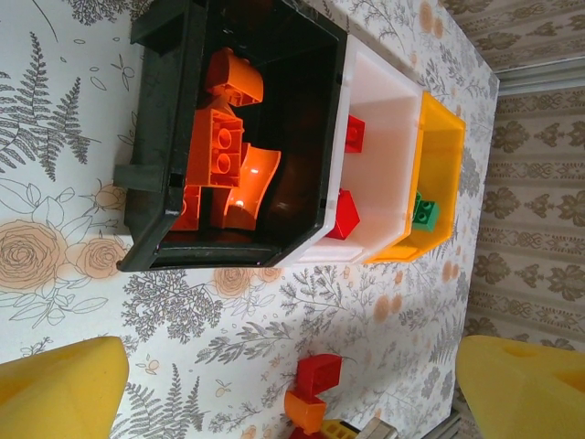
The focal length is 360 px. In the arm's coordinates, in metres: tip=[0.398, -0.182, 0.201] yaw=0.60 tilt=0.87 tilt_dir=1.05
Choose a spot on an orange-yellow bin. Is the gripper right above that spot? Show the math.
Orange-yellow bin: at (441, 130)
Going straight down, the gripper lands at: (87, 255)
Offset right in the image ≈ 0.376 m
Offset up in the image ≈ 0.100 m
Image right, in the arm's axes = (cos(yaw), sin(yaw)) = (cos(0.60), sin(0.60)) = (0.825, 0.565)
Image up, in the arm's axes = (-sin(yaw), cos(yaw)) = (-0.565, 0.825)
Move = offset right × image right + offset up × image up = 0.376 × (0.825, 0.565) + 0.100 × (-0.565, 0.825) = (0.254, 0.295) m
New position = tip + move = (0.398, -0.182) + (0.254, 0.295) = (0.652, 0.113) m
Distance to move = √(0.254² + 0.295²) = 0.389 m
Lined up (within 0.02 m)? 0.389 ≥ 0.02, so no
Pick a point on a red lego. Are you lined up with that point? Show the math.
Red lego: at (345, 215)
Going straight down, the gripper lands at: (87, 255)
Offset right in the image ≈ 0.219 m
Offset up in the image ≈ 0.009 m
Image right, in the arm's axes = (cos(yaw), sin(yaw)) = (cos(0.60), sin(0.60)) = (0.825, 0.565)
Image up, in the arm's axes = (-sin(yaw), cos(yaw)) = (-0.565, 0.825)
Move = offset right × image right + offset up × image up = 0.219 × (0.825, 0.565) + 0.009 × (-0.565, 0.825) = (0.176, 0.131) m
New position = tip + move = (0.398, -0.182) + (0.176, 0.131) = (0.574, -0.051) m
Distance to move = √(0.176² + 0.131²) = 0.219 m
Lined up (within 0.02 m)? 0.219 ≥ 0.02, so no
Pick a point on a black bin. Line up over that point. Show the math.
Black bin: at (287, 40)
Going straight down, the gripper lands at: (87, 255)
Offset right in the image ≈ 0.125 m
Offset up in the image ≈ 0.144 m
Image right, in the arm's axes = (cos(yaw), sin(yaw)) = (cos(0.60), sin(0.60)) = (0.825, 0.565)
Image up, in the arm's axes = (-sin(yaw), cos(yaw)) = (-0.565, 0.825)
Move = offset right × image right + offset up × image up = 0.125 × (0.825, 0.565) + 0.144 × (-0.565, 0.825) = (0.022, 0.189) m
New position = tip + move = (0.398, -0.182) + (0.022, 0.189) = (0.420, 0.007) m
Distance to move = √(0.022² + 0.189²) = 0.190 m
Already lined up (within 0.02 m)? 0.190 ≥ 0.02, so no
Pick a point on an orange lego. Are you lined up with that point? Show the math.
Orange lego: at (232, 78)
Going straight down, the gripper lands at: (87, 255)
Offset right in the image ≈ 0.089 m
Offset up in the image ≈ 0.115 m
Image right, in the arm's axes = (cos(yaw), sin(yaw)) = (cos(0.60), sin(0.60)) = (0.825, 0.565)
Image up, in the arm's axes = (-sin(yaw), cos(yaw)) = (-0.565, 0.825)
Move = offset right × image right + offset up × image up = 0.089 × (0.825, 0.565) + 0.115 × (-0.565, 0.825) = (0.008, 0.145) m
New position = tip + move = (0.398, -0.182) + (0.008, 0.145) = (0.406, -0.037) m
Distance to move = √(0.008² + 0.145²) = 0.145 m
Lined up (within 0.02 m)? 0.145 ≥ 0.02, so no
